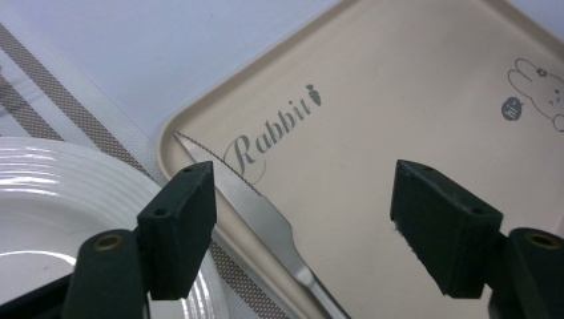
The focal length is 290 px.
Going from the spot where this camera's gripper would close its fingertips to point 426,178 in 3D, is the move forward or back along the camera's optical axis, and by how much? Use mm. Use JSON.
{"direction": "back", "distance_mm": 29}

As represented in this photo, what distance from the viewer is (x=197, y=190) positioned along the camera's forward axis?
0.084 m

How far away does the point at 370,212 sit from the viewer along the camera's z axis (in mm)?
203

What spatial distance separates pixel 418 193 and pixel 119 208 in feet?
0.453

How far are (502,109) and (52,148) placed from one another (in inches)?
13.60

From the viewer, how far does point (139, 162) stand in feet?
0.611

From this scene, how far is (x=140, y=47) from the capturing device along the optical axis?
22.1cm

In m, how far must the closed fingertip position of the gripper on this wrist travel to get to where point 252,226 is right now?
0.082

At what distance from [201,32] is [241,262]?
0.183 meters

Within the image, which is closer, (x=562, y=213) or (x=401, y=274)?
(x=401, y=274)

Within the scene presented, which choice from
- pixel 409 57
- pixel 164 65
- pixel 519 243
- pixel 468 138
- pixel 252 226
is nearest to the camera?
pixel 519 243

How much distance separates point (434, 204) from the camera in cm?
7.9

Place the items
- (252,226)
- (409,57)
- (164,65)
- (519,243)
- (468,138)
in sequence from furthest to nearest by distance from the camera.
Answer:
(409,57) → (468,138) → (164,65) → (252,226) → (519,243)

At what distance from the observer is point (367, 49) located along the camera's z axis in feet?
0.858

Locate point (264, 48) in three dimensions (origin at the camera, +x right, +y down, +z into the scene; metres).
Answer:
(-0.015, -0.094, 0.243)

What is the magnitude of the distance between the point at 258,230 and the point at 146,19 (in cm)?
19.1

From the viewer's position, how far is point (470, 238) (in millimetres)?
67

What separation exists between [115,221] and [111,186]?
18mm

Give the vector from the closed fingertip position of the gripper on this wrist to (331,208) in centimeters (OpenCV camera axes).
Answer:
(2.5, 2.6, 8.5)

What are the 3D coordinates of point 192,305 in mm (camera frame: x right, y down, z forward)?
(-42, 69, 136)

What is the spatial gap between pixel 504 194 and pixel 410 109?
0.332 ft

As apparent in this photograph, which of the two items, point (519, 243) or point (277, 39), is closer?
point (519, 243)

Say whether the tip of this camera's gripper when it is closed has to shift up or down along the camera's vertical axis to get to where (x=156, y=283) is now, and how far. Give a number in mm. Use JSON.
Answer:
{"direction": "down", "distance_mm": 23}

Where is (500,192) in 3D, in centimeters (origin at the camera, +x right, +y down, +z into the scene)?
(17.7, 2.6, 23.1)

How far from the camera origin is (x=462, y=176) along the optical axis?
23.0 cm

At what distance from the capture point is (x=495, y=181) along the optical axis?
23.4 cm

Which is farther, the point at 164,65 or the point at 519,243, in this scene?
the point at 164,65
